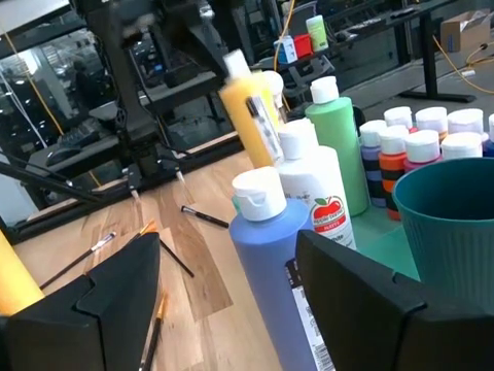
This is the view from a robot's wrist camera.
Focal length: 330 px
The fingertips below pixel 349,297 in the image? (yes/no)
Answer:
no
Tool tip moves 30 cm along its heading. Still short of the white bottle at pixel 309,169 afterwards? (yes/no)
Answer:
no
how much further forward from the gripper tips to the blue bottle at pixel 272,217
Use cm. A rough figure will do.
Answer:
8 cm
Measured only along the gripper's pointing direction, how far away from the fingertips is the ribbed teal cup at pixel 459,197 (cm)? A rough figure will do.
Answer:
13 cm
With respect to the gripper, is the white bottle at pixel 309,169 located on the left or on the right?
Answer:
right
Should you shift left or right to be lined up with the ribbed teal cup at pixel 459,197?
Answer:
right
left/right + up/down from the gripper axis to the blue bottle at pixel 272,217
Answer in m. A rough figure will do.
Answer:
0.03 m right, 0.03 m down
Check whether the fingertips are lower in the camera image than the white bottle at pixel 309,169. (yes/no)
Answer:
yes
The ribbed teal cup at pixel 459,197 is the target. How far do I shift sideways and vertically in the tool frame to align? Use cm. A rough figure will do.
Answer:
18 cm right, 4 cm down
